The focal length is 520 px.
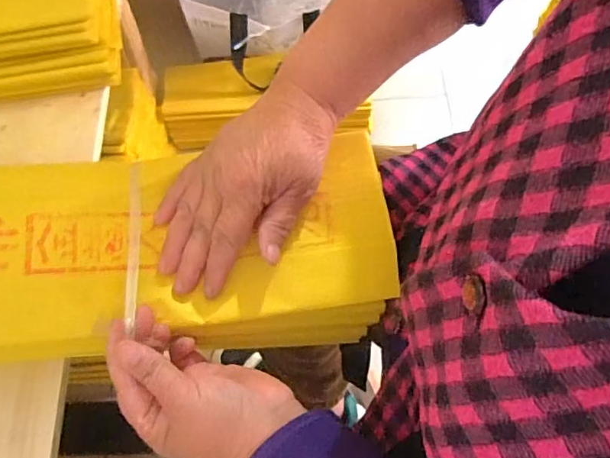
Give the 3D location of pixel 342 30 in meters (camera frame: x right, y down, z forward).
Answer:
(0.022, -0.120, 0.334)

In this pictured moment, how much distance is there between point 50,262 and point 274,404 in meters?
0.175

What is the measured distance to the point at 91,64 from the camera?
496 mm

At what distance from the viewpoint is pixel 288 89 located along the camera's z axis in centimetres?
34.7

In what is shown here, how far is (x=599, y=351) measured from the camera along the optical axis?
14.6cm

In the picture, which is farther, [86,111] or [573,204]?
[86,111]

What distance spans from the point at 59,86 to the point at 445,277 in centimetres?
44.9

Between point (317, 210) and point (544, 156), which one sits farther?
point (317, 210)

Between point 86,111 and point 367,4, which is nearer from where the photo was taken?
point 367,4

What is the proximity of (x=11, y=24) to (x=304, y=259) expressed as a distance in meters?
0.343

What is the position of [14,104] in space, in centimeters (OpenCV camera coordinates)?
(-28.7, -12.2, 51.1)

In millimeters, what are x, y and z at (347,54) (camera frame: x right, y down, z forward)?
(25, -105, 332)

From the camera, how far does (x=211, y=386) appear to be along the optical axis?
29.6 cm

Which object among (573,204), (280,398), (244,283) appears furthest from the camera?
(244,283)

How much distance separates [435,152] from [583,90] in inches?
11.45

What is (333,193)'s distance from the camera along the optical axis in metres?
0.372

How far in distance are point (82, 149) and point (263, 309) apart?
276 millimetres

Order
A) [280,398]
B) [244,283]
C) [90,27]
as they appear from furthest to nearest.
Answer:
[90,27] → [244,283] → [280,398]

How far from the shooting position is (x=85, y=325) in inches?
13.30

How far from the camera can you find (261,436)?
0.282 m

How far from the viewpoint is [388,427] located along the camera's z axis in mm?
342

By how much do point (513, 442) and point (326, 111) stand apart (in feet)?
0.763

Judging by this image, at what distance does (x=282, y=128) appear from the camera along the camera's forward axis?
0.335 metres
